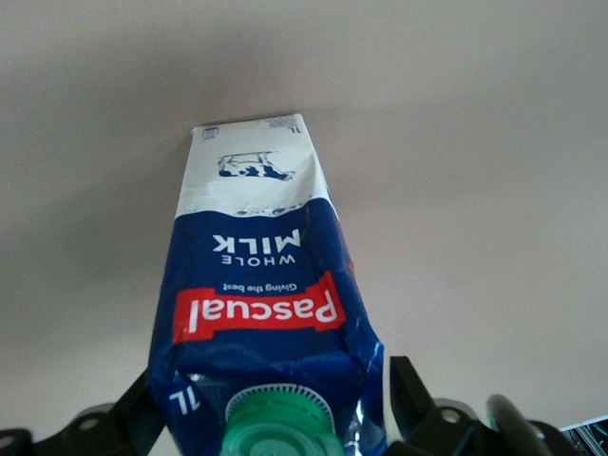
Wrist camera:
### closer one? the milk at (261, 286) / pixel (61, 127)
The milk at (261, 286).

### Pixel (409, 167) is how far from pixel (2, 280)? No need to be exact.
338 mm.

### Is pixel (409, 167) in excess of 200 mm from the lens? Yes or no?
Yes.

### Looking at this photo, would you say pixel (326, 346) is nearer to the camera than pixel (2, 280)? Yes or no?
Yes.

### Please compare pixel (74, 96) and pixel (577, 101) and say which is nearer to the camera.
Pixel (74, 96).

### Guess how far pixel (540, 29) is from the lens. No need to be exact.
248 mm.

